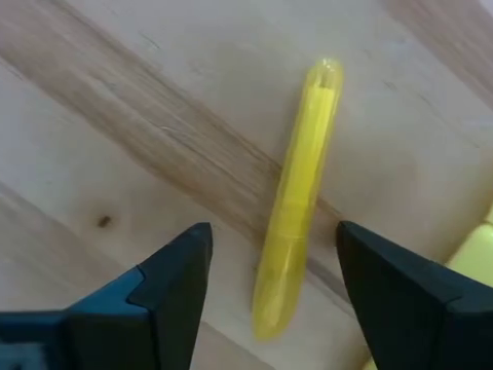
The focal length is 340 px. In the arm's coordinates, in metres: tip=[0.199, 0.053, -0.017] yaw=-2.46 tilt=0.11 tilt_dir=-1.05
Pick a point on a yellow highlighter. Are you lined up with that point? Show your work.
Yellow highlighter: pixel (280, 278)
Going straight down, the gripper lands at: (279, 239)
Offset right in the picture ≈ 0.000 m
Offset up in the picture ≈ -0.011 m
Picture right, in the arm's axes = (cos(yaw), sin(yaw)) = (cos(-2.46), sin(-2.46)) = (-0.777, -0.630)
Picture up, in the arm's axes = (-sin(yaw), cos(yaw)) = (0.630, -0.777)
Move = offset right · picture right + offset up · picture up = 0.000 · (-0.777, -0.630) + (-0.011) · (0.630, -0.777) = (-0.007, 0.009) m
Target = tip + move = (0.199, 0.053) + (-0.007, 0.009) = (0.192, 0.062) m
Distance to move = √((-0.007)² + 0.009²) = 0.011 m
Lined up (within 0.02 m)? 0.011 < 0.02, so yes
